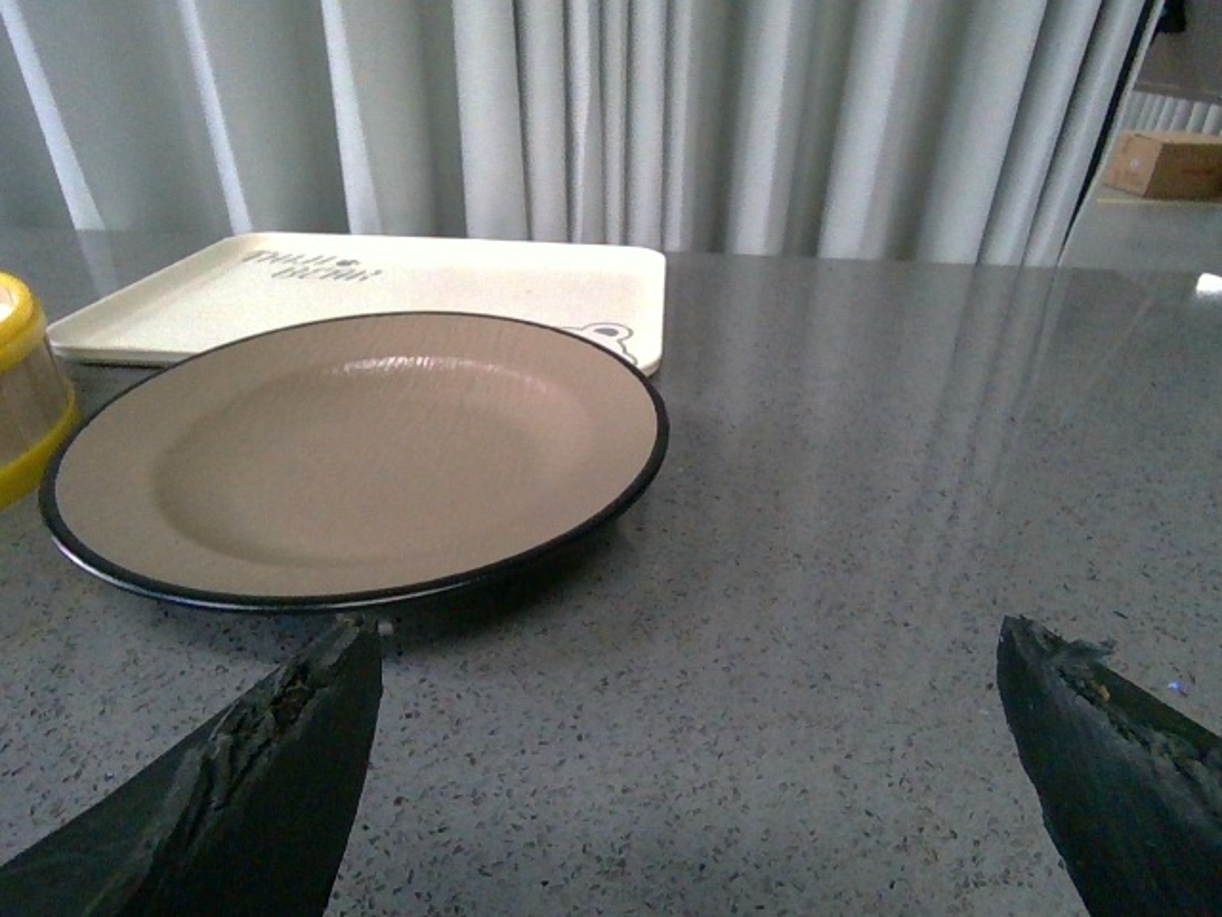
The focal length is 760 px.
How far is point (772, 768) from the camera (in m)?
0.216
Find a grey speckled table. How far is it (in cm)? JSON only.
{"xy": [898, 461], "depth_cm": 37.5}
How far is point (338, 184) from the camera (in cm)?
72.5
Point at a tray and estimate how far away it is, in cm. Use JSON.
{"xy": [476, 295], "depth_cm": 57.9}
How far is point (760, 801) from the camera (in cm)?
20.7
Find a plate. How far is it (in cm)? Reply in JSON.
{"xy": [363, 447], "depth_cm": 33.3}
